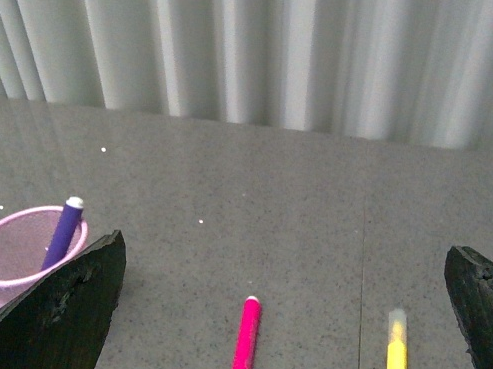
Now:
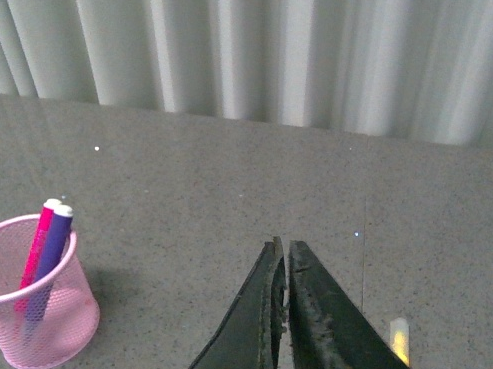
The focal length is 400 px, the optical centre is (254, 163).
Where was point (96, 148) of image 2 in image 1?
[103, 149]
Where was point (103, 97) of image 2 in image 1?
[109, 101]
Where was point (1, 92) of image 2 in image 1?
[10, 96]
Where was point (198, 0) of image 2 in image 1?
[203, 7]
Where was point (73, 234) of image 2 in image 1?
[84, 223]
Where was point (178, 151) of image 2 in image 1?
[182, 152]
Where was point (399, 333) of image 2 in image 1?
[397, 323]
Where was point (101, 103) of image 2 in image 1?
[107, 107]
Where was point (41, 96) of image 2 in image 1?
[49, 100]
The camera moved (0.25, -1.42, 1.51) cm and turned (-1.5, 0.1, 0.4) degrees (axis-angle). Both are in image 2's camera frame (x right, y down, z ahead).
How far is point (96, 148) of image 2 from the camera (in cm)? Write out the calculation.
Match in image 1: (103, 149)
Lens distortion: small
Corrected for the turn = (103, 149) rotated by (1.5, -0.1, -0.4) degrees = (102, 140)
Shift in y = 140 − 148 = -8 px, too small to triangulate
Estimated depth ≈ 62.5 cm
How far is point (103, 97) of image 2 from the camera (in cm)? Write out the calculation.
Match in image 1: (109, 101)
Lens distortion: small
Corrected for the turn = (109, 101) rotated by (1.5, -0.1, -0.4) degrees = (107, 91)
Shift in y = 91 − 97 = -6 px, too small to triangulate
Estimated depth ≈ 75.2 cm
